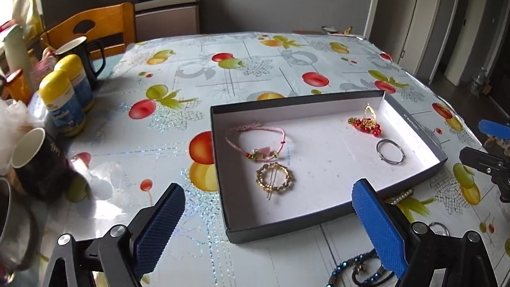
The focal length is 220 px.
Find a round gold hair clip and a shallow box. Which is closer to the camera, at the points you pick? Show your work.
Round gold hair clip: at (260, 175), depth: about 24.7 cm
Shallow box: at (325, 154), depth: about 27.7 cm
Compare the depths: 24.7 < 27.7
Answer: round gold hair clip
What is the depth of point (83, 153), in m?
0.243
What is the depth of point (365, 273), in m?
0.164
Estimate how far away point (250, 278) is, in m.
0.162
